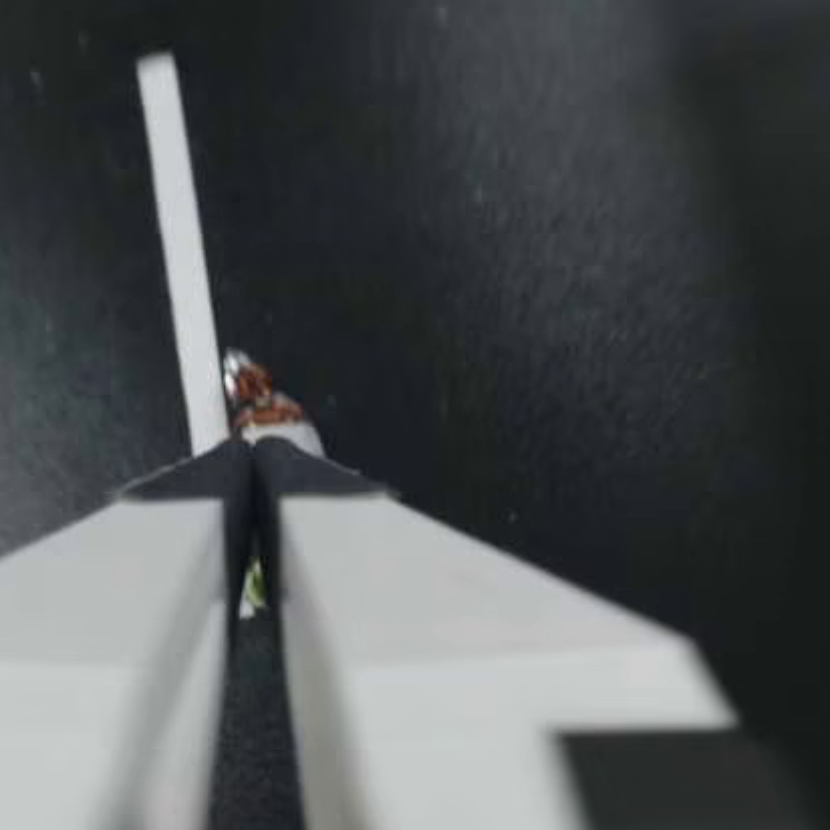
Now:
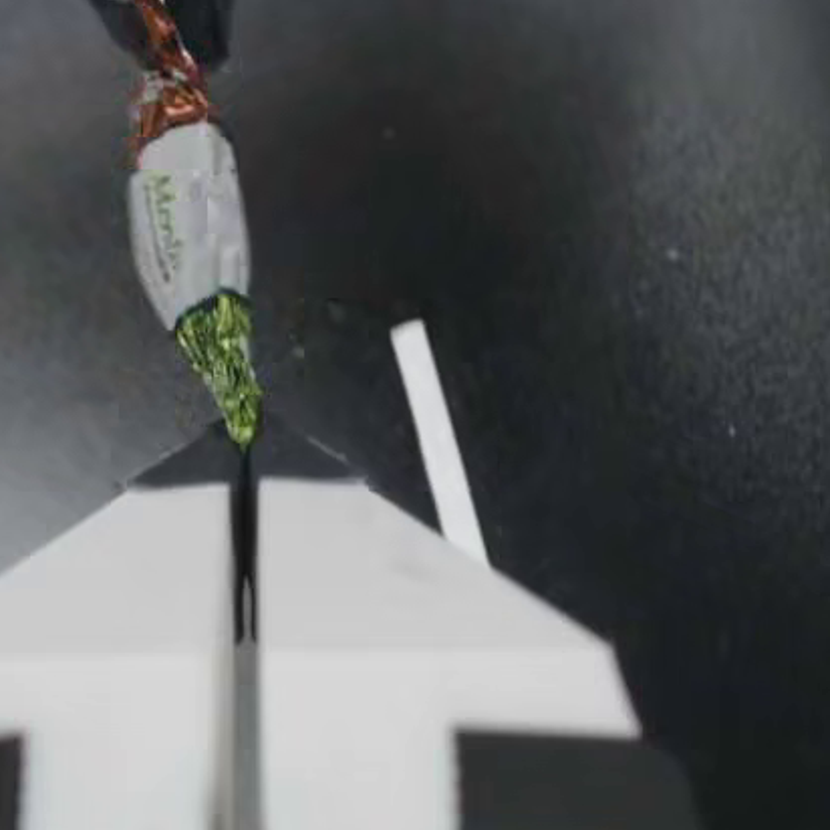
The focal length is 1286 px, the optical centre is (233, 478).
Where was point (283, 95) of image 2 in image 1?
out of view
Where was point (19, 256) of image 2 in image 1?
out of view
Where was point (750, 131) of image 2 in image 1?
out of view
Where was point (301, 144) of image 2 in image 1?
out of view
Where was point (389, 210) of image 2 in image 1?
out of view
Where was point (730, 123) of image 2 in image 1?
out of view
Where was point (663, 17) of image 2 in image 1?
out of view
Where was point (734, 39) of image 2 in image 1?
out of view
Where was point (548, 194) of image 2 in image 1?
out of view
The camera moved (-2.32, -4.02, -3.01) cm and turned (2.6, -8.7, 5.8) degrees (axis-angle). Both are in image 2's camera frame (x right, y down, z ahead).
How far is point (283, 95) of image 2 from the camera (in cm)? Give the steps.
Same point in image 1: out of view, so can't triangulate
Estimated depth ≈ 35.7 cm
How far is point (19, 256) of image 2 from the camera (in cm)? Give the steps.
Same point in image 1: out of view, so can't triangulate
Estimated depth ≈ 36.0 cm
